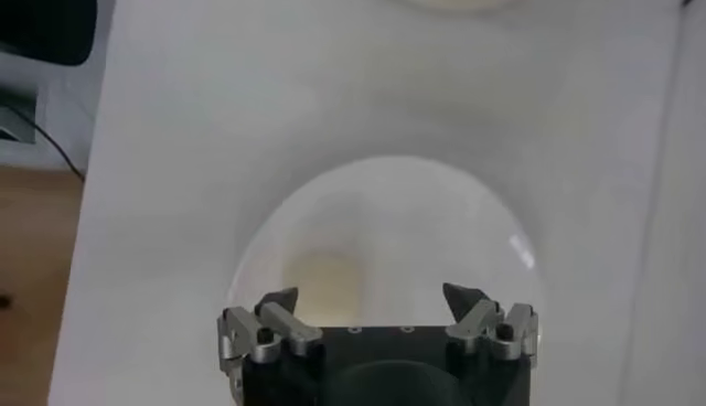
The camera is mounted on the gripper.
From where the picture was taken, pixel x=447, y=391 is about 125 mm away.
Pixel x=20, y=166 sits 801 mm from the camera.
Between pixel x=555, y=114 and pixel x=502, y=356, the nearer to the camera turns out to be pixel x=502, y=356.
The distance from the camera to pixel x=524, y=246 is 369 mm.
